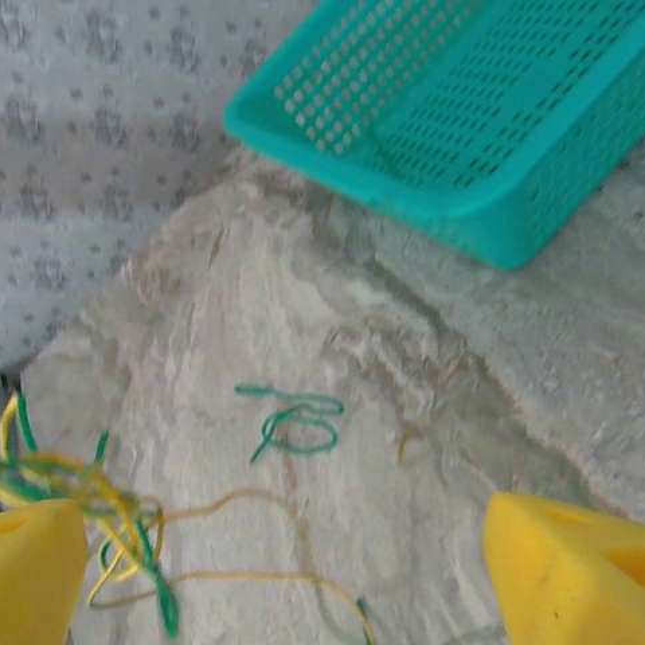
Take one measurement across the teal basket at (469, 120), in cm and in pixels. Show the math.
Physical span: about 25.1 cm
Edges: (234, 134), (644, 134)
Span in pixels = 644 - 234 = 410 px
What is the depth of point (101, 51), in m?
0.53
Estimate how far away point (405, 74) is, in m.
0.44
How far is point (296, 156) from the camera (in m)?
0.31
